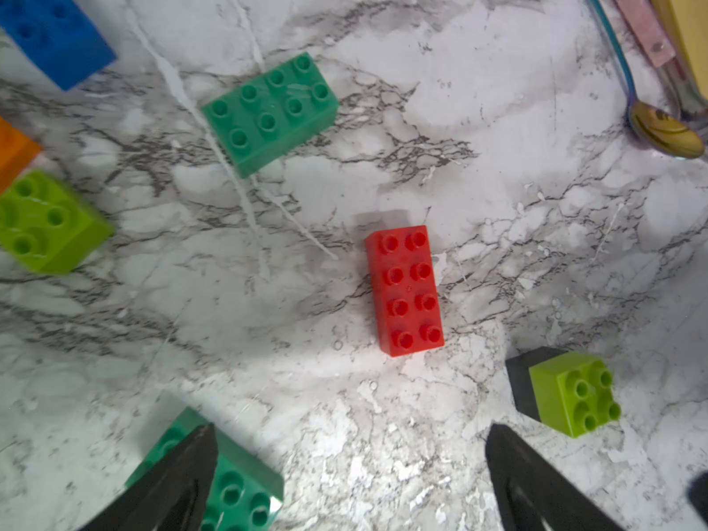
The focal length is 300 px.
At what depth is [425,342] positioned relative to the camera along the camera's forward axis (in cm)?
15.7

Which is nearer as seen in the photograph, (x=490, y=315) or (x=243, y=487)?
(x=243, y=487)

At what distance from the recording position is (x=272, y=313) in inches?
6.26

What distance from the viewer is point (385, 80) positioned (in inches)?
7.24

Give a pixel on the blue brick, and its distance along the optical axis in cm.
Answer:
[51,37], 13.0 cm

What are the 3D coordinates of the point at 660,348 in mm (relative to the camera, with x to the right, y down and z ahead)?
(219, 56, 217)

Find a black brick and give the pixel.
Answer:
(518, 381)

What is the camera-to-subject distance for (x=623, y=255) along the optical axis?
0.706 feet

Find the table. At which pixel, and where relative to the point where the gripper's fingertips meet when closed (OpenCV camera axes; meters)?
[557, 229], offset (0.139, -0.074, 0.110)

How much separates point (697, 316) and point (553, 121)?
0.18 metres

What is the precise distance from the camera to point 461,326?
18.4 cm

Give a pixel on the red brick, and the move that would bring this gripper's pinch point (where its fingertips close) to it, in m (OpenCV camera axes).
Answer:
(404,289), offset (0.029, -0.040, 0.062)

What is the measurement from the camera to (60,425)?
13.4 cm

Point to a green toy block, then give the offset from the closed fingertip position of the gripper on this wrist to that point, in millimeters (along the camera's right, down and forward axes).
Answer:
[557, 390], offset (107, 8, 60)

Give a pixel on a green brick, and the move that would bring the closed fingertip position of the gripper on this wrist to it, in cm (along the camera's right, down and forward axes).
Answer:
(243, 493), offset (-4.7, 4.3, 3.5)

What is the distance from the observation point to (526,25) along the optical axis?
210 millimetres

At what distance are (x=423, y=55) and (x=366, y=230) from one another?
112 mm

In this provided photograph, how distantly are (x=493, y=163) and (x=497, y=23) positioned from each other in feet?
0.30

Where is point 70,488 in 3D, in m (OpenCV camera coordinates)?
(-0.132, 0.097, 0.133)

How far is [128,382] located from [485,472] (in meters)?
0.20

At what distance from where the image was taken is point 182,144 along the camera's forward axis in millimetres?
155

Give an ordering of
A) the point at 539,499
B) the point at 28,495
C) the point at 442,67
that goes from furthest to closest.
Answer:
the point at 442,67, the point at 28,495, the point at 539,499

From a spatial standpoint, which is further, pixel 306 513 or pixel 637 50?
pixel 637 50
